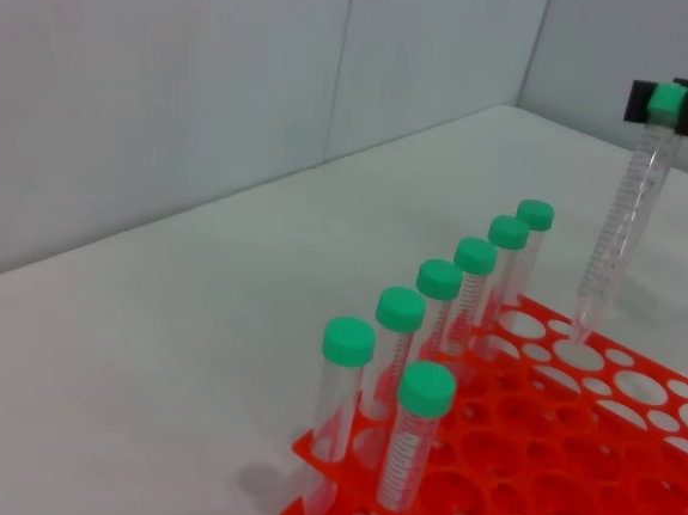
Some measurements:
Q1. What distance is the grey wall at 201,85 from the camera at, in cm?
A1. around 54.9 centimeters

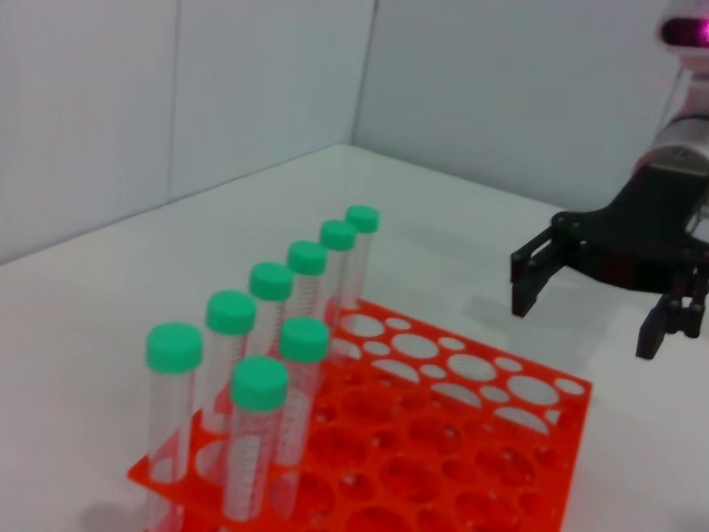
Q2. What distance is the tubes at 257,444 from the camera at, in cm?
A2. around 26.0 centimeters

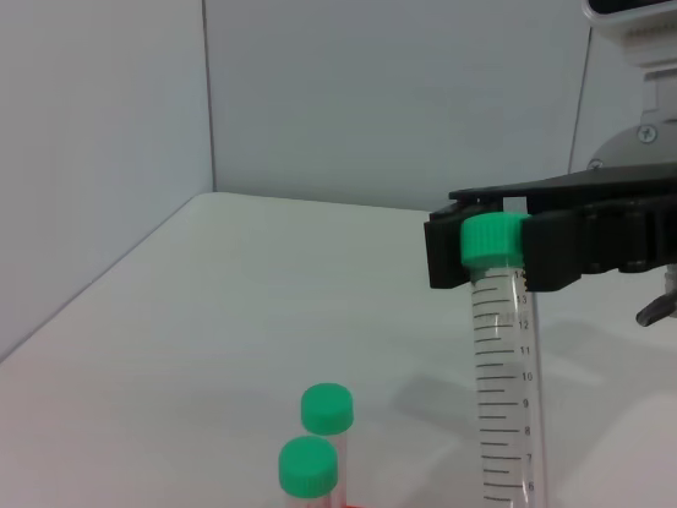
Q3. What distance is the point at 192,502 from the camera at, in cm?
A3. around 40.8 centimeters

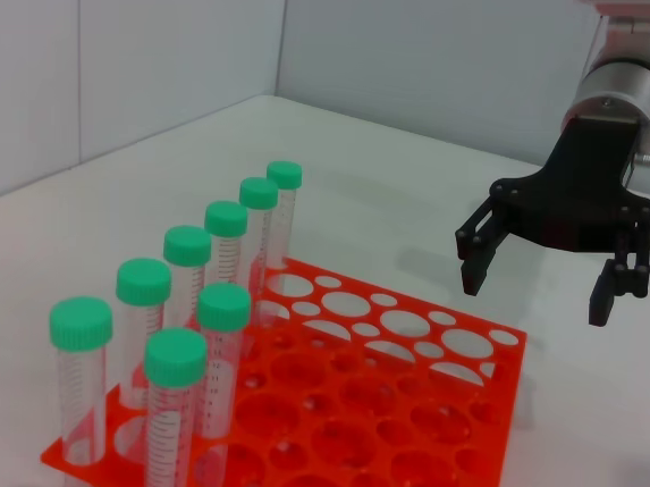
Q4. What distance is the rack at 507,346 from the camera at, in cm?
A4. around 38.7 centimeters

